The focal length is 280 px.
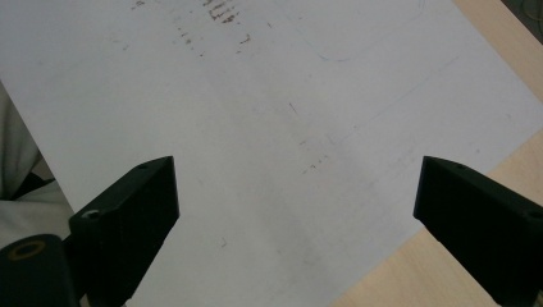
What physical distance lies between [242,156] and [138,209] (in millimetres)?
215

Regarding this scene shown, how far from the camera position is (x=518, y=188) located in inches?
12.53

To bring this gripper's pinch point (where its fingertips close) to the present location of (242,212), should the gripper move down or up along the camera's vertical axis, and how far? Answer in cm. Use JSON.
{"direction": "down", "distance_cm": 5.2}

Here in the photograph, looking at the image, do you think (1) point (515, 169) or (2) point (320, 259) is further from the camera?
(1) point (515, 169)

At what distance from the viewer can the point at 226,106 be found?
29.8cm

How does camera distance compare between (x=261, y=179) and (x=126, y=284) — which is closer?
(x=126, y=284)

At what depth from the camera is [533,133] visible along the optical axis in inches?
12.84

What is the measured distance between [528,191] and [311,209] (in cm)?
25.8

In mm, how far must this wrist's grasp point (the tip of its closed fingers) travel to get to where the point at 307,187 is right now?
178

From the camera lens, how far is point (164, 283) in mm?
254

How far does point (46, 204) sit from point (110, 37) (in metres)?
0.251

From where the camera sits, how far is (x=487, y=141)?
0.318 metres

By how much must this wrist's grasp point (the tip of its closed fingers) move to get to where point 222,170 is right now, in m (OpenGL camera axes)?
(-0.058, -0.011, -0.170)

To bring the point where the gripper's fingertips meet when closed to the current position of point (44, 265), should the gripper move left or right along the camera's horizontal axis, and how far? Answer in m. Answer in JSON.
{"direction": "left", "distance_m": 0.052}

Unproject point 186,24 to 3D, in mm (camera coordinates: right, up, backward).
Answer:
(-97, 147, -317)

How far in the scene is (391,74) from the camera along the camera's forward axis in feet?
1.070

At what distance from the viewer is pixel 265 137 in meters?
0.295

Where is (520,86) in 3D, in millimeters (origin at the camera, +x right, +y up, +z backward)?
(307, 83, -341)

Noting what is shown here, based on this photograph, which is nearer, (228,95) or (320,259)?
(320,259)

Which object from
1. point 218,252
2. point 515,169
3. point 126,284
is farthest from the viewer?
point 515,169

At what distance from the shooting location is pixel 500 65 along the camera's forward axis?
345 millimetres

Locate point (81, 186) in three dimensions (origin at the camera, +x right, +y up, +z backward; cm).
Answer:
(-18.3, -3.2, -26.7)

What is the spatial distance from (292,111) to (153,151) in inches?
5.94

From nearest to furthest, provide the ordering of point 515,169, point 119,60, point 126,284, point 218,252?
1. point 126,284
2. point 218,252
3. point 119,60
4. point 515,169

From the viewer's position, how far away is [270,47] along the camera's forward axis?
320 millimetres

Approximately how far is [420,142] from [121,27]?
35.8cm

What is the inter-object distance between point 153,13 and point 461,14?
1.261ft
